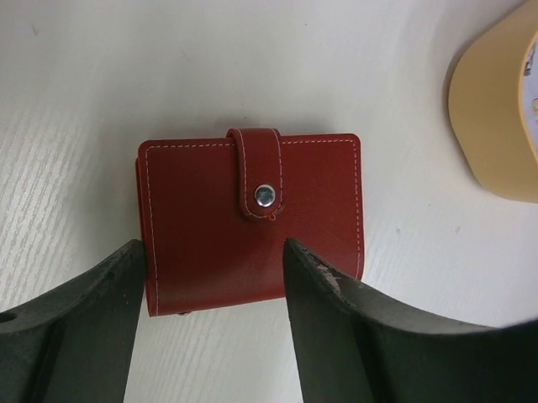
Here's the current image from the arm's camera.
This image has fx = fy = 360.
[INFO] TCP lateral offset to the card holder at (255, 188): right: 1.8 centimeters
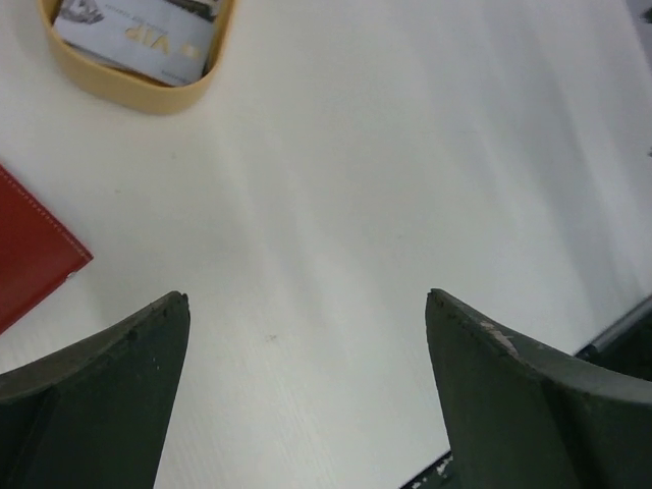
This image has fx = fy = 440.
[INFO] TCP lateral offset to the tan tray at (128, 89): left: 10.5 centimeters
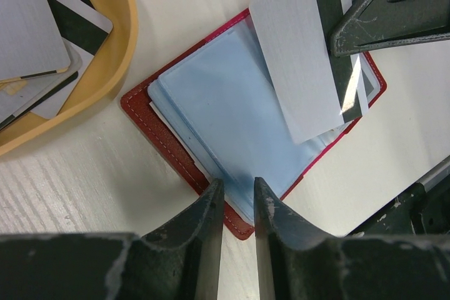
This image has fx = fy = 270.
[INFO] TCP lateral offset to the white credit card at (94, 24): left: 6.4 centimeters
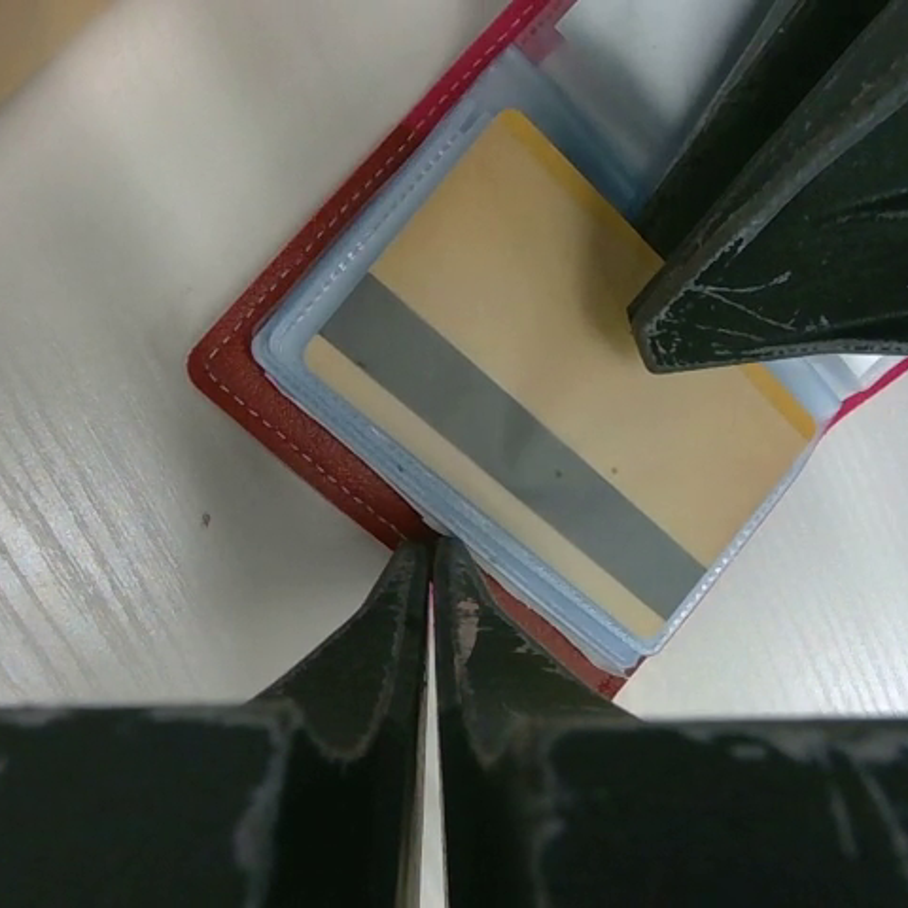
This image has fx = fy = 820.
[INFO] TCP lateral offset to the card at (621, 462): right: 3.4 centimeters
